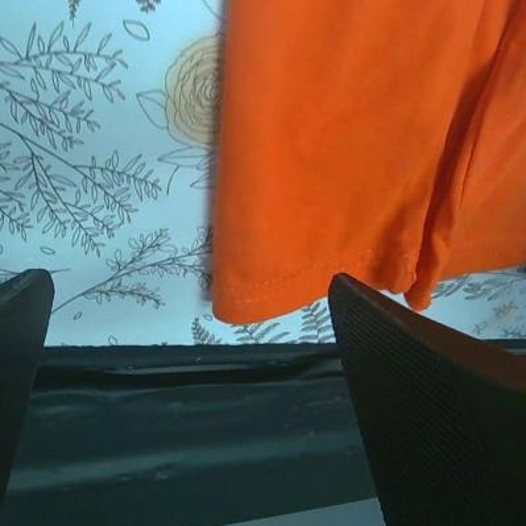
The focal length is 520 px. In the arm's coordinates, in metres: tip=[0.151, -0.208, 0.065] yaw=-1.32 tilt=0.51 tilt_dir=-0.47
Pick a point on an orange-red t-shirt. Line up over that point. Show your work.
Orange-red t-shirt: at (421, 106)
Spot straight below the gripper: (138, 206)
Gap right in the picture ~ 0.109 m
Gap up in the picture ~ 0.032 m
Picture right, in the arm's axes = (cos(yaw), sin(yaw)) = (cos(-1.32), sin(-1.32)) = (0.248, -0.969)
Picture up, in the arm's axes = (-sin(yaw), cos(yaw)) = (0.969, 0.248)
Move = gap right * picture right + gap up * picture up = 0.109 * (0.248, -0.969) + 0.032 * (0.969, 0.248) = (0.058, -0.098) m
New position = tip + move = (0.151, -0.208) + (0.058, -0.098) = (0.209, -0.306) m
Distance to move = sqrt(0.058**2 + (-0.098)**2) = 0.114 m
Already lined up (within 0.02 m)? 0.114 >= 0.02, so no
